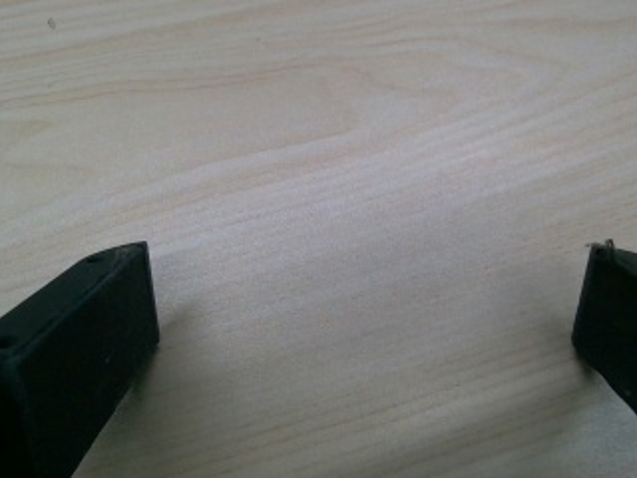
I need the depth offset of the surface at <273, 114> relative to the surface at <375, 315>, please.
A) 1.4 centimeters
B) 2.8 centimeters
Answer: B
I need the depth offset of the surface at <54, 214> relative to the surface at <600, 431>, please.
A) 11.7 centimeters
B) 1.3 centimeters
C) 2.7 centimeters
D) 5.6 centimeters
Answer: C
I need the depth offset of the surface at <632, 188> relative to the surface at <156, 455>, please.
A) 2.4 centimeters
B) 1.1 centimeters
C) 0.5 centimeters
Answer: A
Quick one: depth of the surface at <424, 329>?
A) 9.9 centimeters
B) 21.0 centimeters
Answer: A
